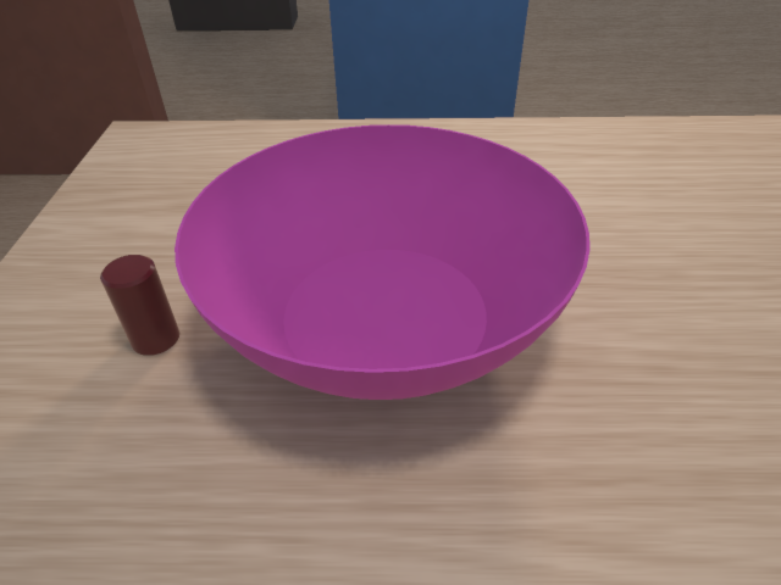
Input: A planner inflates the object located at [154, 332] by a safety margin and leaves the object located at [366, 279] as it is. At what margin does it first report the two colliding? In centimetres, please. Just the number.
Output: 2
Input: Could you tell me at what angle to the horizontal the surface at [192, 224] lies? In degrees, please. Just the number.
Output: 79
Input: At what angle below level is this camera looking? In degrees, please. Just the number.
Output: 42
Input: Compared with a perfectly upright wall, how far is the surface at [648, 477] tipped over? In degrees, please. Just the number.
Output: 90
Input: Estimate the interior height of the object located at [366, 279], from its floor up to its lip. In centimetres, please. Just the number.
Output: 6
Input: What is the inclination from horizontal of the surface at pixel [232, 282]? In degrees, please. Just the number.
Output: 54
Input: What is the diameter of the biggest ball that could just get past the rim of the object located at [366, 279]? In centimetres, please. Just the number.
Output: 17
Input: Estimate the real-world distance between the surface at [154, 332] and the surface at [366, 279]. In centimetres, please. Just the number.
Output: 11
